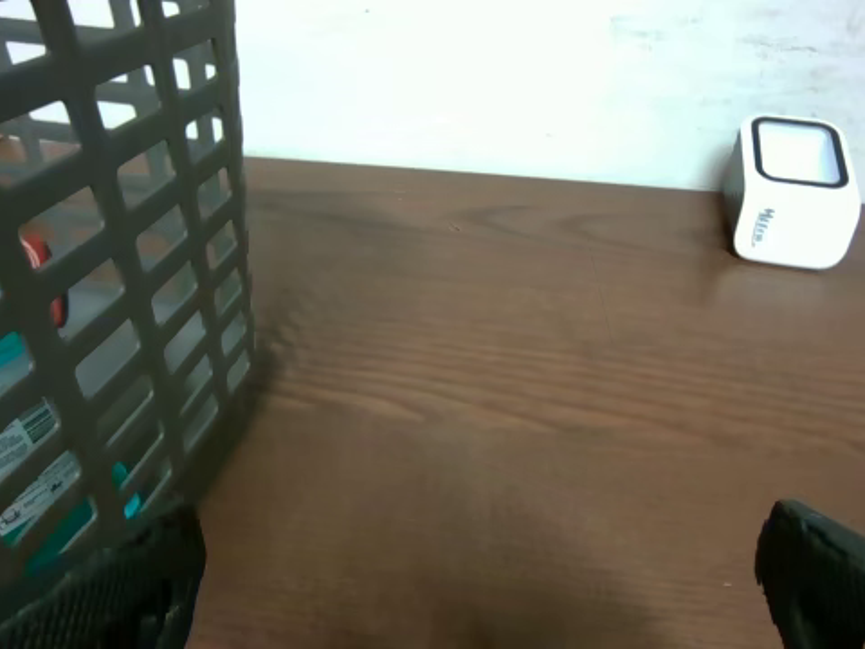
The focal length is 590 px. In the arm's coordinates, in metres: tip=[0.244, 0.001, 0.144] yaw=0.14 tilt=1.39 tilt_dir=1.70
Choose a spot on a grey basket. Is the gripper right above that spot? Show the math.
Grey basket: pixel (81, 132)
Going straight down, the gripper lands: below the image
Error right in the image ≈ -0.106 m
Error up in the image ≈ 0.097 m
Image right, in the arm's axes = (cos(yaw), sin(yaw)) = (cos(0.14), sin(0.14)) = (0.990, 0.140)
Image up, in the arm's axes = (-sin(yaw), cos(yaw)) = (-0.140, 0.990)
Move = error right · image right + error up · image up = -0.106 · (0.990, 0.140) + 0.097 · (-0.140, 0.990) = (-0.119, 0.081) m
New position = tip + move = (0.244, 0.001) + (-0.119, 0.081) = (0.125, 0.082) m
Distance to move = √((-0.119)² + 0.081²) = 0.144 m
Lined up (within 0.02 m)? 0.144 ≥ 0.02, so no
